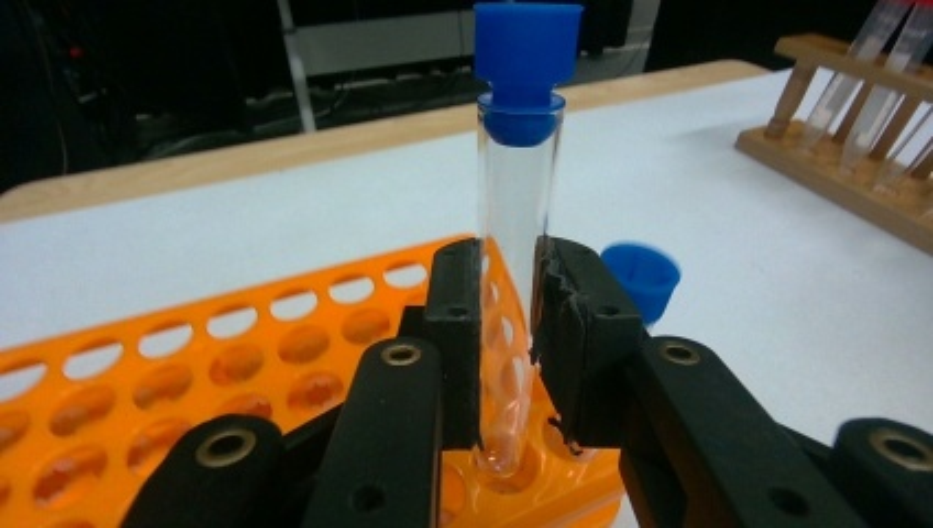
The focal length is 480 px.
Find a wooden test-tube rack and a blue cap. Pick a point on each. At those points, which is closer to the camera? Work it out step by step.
Wooden test-tube rack: at (892, 203), depth ≈ 30.6 cm
Blue cap: at (643, 269), depth ≈ 8.6 cm
Comparison: 8.6 < 30.6
Closer: blue cap
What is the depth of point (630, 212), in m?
0.32
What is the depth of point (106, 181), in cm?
37.4
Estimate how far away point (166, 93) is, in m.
1.57
